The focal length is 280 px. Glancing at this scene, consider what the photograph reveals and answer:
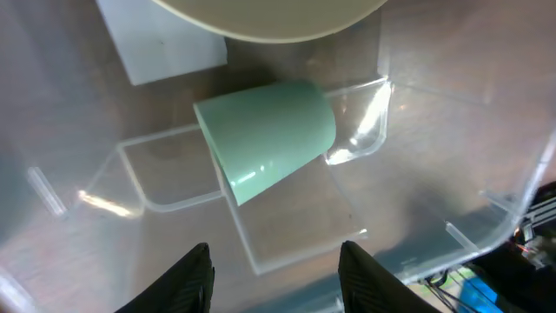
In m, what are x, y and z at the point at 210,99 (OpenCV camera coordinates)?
(-0.051, -0.043, 0.209)

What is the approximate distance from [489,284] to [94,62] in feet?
1.71

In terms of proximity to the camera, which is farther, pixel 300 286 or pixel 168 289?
pixel 300 286

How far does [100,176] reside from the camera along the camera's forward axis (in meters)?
0.23

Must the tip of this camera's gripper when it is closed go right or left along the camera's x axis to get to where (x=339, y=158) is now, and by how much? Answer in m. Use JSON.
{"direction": "right", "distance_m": 0.064}

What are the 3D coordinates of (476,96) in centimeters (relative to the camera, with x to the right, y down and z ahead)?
(22.1, -6.8, 31.4)

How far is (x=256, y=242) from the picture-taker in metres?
0.32

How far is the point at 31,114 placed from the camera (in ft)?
0.64

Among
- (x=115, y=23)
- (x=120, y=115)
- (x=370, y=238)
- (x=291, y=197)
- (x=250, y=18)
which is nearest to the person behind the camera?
(x=250, y=18)

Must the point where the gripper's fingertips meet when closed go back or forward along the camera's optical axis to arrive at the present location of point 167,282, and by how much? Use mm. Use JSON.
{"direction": "back", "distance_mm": 29}

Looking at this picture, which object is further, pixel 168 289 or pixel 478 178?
pixel 478 178

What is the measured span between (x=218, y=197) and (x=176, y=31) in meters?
0.15

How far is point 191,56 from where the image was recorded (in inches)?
8.09

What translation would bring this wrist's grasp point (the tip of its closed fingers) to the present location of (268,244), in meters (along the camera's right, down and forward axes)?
(-0.012, 0.067, 0.230)

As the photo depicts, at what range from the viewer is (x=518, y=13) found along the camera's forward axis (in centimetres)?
27.6

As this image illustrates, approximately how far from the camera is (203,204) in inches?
10.71

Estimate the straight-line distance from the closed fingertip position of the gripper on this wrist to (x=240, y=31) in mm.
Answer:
112

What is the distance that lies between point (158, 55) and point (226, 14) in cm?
7.9

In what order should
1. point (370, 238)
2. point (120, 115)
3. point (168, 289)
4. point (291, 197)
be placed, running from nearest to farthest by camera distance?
point (168, 289)
point (120, 115)
point (291, 197)
point (370, 238)

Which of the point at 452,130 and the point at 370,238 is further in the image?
the point at 370,238

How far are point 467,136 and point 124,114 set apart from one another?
37.0 centimetres

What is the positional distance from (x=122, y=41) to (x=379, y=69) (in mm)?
211

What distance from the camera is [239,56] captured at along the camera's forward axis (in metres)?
0.22

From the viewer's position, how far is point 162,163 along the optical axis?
0.788 feet

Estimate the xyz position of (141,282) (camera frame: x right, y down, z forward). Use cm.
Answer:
(-14.6, 13.1, 29.5)

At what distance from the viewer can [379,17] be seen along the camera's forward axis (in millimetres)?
236

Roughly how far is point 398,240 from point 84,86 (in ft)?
1.33
